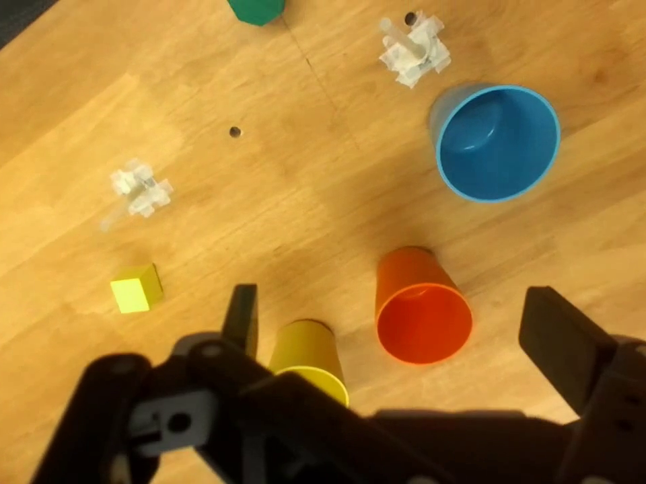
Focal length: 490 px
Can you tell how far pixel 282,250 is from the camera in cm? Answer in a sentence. The distance from the camera to pixel 282,250 comes out to 45.2 centimetres.
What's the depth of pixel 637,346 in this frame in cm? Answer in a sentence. Pixel 637,346 has a depth from the camera of 12.2 centimetres.
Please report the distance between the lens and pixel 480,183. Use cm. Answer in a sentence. By my estimate, pixel 480,183 is 36.0 centimetres from the camera.
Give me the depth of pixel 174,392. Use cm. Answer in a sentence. The distance from the camera to pixel 174,392 comes out to 10.9 centimetres.
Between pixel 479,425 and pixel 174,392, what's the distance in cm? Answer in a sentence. Pixel 479,425 and pixel 174,392 sit about 6.4 centimetres from each other.
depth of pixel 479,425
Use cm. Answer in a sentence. Along the camera's viewing axis, pixel 479,425 is 9.5 centimetres out.
